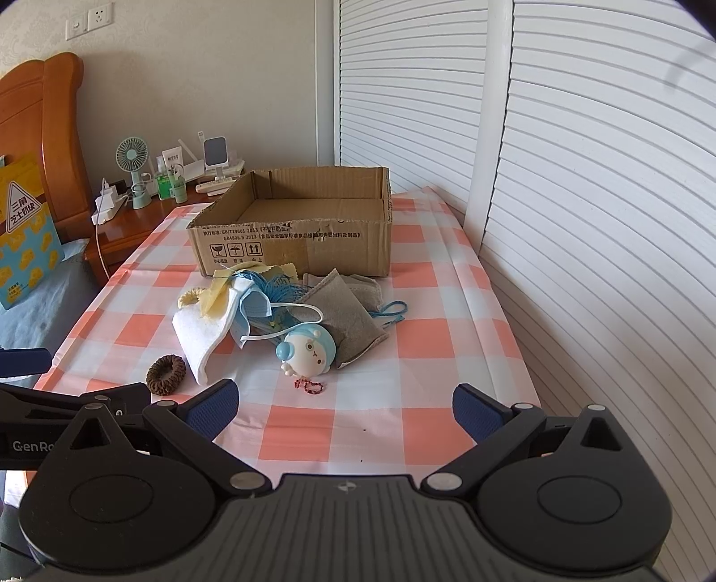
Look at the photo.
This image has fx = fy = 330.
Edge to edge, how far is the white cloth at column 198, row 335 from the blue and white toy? 4cm
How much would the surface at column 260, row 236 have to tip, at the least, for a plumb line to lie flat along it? 1 degree
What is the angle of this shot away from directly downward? 52 degrees
